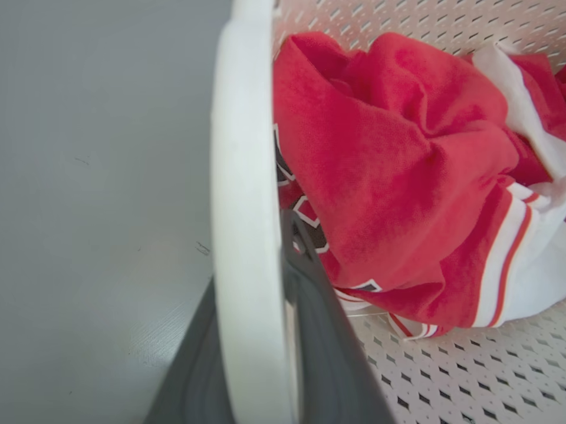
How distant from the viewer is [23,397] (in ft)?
0.784

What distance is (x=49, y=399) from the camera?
0.237 m

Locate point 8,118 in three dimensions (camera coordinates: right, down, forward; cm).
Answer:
(-22.1, -7.6, 20.6)

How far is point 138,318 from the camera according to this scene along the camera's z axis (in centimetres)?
23.0

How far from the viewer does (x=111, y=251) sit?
228 mm

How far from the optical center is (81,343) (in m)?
0.238

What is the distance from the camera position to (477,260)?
148mm

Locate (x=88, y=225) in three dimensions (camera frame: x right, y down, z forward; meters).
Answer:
(-0.161, 0.011, 0.224)

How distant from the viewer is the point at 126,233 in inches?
9.02

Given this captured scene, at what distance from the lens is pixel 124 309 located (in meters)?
0.230

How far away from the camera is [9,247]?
218mm

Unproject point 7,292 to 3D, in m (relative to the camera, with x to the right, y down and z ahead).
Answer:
(-0.230, 0.069, 0.218)
